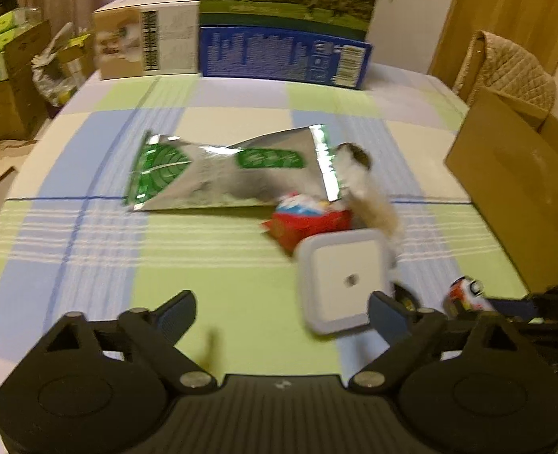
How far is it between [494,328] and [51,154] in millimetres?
433

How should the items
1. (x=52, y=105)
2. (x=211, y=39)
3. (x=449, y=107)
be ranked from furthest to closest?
(x=52, y=105) → (x=449, y=107) → (x=211, y=39)

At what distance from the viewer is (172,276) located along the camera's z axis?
218mm

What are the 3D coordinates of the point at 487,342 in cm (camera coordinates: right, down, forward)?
(6.5, 3.6, 7.1)

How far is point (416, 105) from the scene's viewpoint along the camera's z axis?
482 millimetres

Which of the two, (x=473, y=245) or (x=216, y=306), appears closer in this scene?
(x=216, y=306)

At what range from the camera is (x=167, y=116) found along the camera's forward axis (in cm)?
35.5

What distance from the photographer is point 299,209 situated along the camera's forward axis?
0.738 feet

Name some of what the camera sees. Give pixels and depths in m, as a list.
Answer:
- red packet [307,224]: 0.220 m

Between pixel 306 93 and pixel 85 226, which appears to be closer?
pixel 85 226

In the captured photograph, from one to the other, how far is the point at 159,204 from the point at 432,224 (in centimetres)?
27.5

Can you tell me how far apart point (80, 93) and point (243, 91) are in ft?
0.928

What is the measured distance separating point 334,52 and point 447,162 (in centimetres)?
25.0

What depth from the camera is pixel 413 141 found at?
0.393 metres

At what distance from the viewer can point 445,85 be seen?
611 millimetres

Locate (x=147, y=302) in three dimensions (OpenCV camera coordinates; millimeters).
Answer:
(-98, 56, 201)

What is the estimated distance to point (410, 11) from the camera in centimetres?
66.5

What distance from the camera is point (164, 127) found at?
33.7cm
